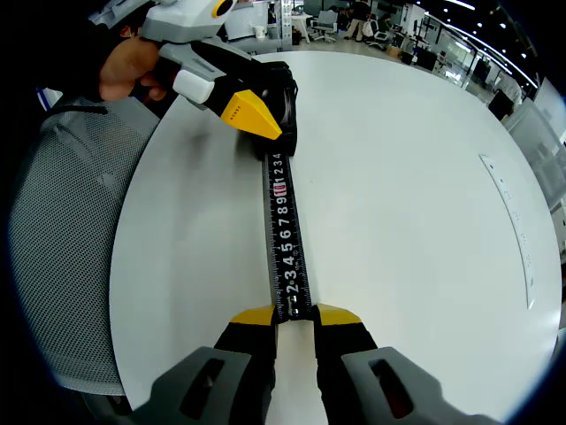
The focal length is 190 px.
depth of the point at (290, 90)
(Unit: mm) 136 millimeters.
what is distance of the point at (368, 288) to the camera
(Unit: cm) 12.9 centimeters.
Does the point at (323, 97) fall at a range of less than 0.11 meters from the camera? Nope.
